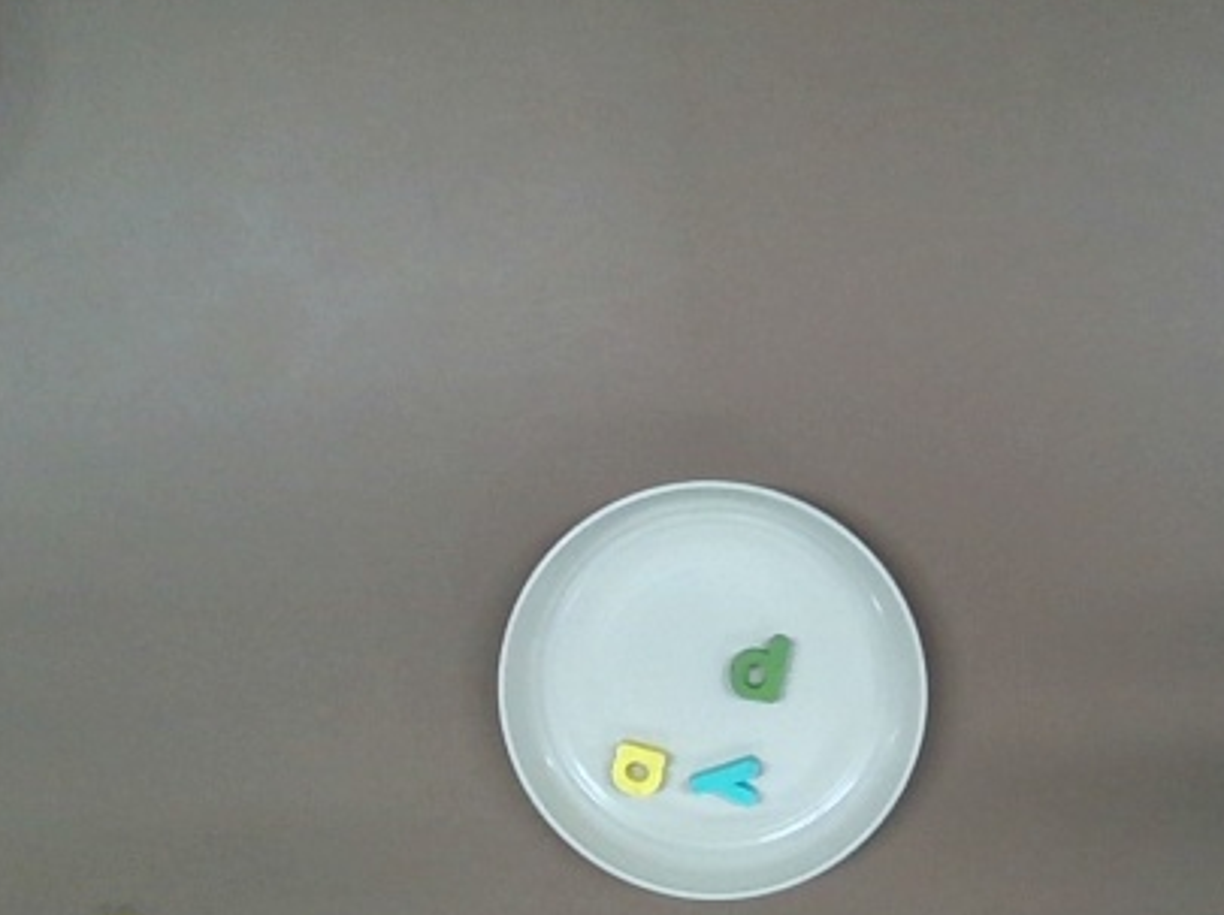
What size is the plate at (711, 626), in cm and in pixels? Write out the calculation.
True span ≈ 19.8 cm
Edges: (500, 691), (926, 691)
Span in the image = 926 - 500 = 426 px
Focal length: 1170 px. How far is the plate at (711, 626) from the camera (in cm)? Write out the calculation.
Depth = focal length · true span / span in the image = 1170 · 19.8 / 426 = 54.4 cm
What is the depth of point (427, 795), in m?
0.58
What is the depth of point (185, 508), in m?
0.57
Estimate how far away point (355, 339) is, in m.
0.56
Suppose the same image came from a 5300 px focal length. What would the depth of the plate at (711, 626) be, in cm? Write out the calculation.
Depth = focal length · true span / span in the image = 5300 · 19.8 / 426 = 246.3 cm
